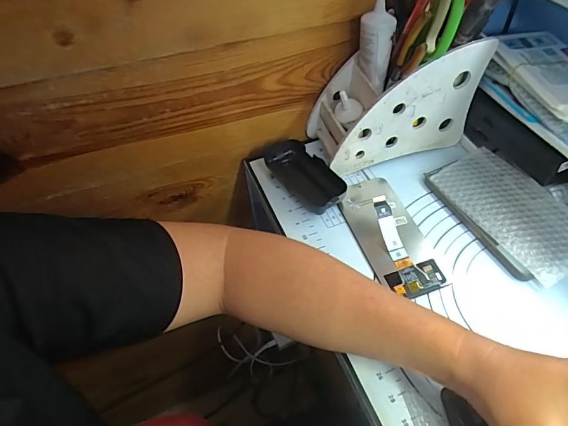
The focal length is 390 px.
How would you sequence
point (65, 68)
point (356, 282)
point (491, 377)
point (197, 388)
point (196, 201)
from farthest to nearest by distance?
point (197, 388) > point (196, 201) > point (65, 68) > point (356, 282) > point (491, 377)

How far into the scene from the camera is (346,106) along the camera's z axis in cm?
44.6

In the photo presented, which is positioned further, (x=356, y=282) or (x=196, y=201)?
(x=196, y=201)

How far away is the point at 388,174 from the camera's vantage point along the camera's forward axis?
1.566ft

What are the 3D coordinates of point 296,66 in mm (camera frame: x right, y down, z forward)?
(14, -161, 435)

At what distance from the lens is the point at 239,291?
34.0 cm

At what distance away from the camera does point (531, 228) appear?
390 millimetres

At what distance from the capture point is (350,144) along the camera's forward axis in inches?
17.29

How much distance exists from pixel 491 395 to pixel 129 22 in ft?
1.30

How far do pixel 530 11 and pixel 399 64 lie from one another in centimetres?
25.8

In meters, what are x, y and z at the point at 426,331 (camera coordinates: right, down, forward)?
(0.104, 0.086, 0.278)

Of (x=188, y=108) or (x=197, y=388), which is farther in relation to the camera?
(x=197, y=388)

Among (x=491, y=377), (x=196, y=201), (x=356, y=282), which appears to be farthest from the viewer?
(x=196, y=201)

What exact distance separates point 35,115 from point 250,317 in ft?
0.87

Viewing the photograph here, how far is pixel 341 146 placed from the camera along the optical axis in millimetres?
437

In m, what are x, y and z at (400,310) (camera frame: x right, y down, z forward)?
(0.089, 0.074, 0.292)

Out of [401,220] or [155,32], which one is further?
[401,220]

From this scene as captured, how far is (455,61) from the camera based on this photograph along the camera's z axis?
1.288 feet

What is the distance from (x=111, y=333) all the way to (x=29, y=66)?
23.1cm

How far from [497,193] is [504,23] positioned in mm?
217

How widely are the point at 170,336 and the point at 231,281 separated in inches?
19.78

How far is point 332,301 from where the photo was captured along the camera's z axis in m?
0.31

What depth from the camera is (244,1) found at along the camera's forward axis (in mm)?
363
